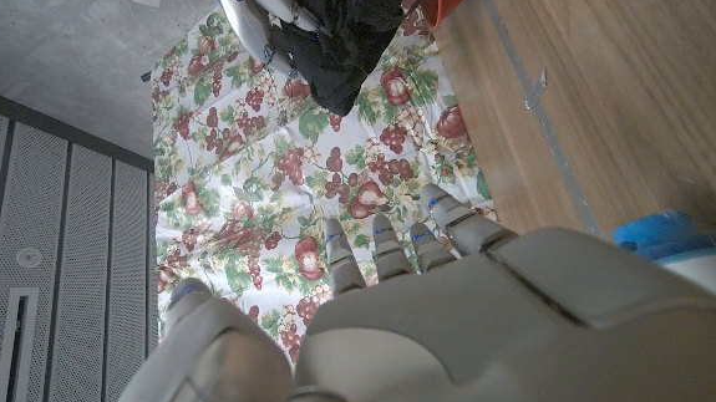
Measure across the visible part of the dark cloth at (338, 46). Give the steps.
Real span ~ 13.6 cm
Edges: (288, 46), (386, 46)
Span in pixels = 386 - 288 = 98 px
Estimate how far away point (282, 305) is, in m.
0.647
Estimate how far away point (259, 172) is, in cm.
73.7
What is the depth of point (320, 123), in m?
0.686
